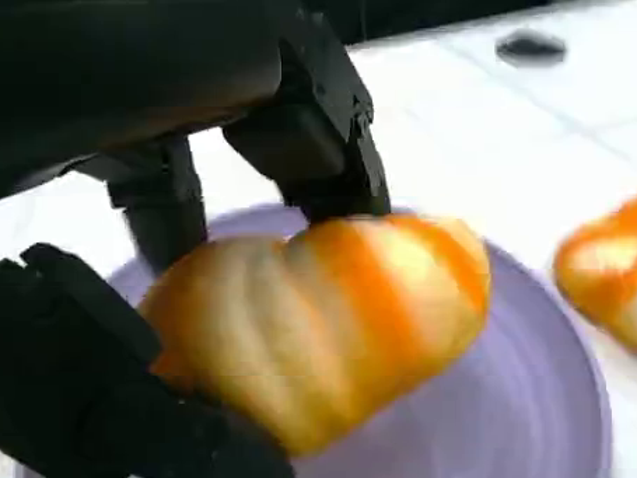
Between the spot at column 480, row 217 and the spot at column 618, row 233, the one that lies farther from the camera is the spot at column 480, row 217.
Between the spot at column 391, row 121 and the spot at column 629, row 217, the one that comes first in depth is the spot at column 629, row 217.
The z-distance from the camera to the spot at column 633, row 234 is 24 cm.
The distance between the lens and the spot at column 590, row 463 is 17 cm.
Measured from the camera, the spot at column 636, row 363 is 22 cm away.
The actual distance between the spot at column 636, row 363 and the spot at column 618, row 233 is close to 6 cm.
The distance from the spot at column 480, row 217 to the spot at column 590, row 463 is 16 cm.
